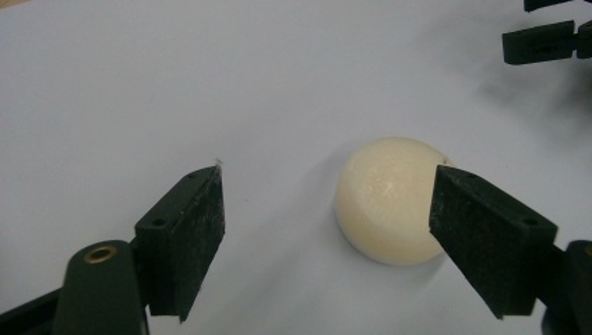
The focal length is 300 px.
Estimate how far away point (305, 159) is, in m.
0.197
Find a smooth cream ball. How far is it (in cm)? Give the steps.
Location: (386, 186)
Opposite edges: (384, 262), (398, 137)
Apparent size = sqrt((398 - 384)**2 + (262 - 137)**2) = 126 px
Physical size ~ 6.6 cm
Distance = focal length * physical size / apparent size = 300 * 6.6 / 126 = 15.7 cm
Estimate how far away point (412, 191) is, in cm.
14.6
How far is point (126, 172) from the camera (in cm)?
18.6
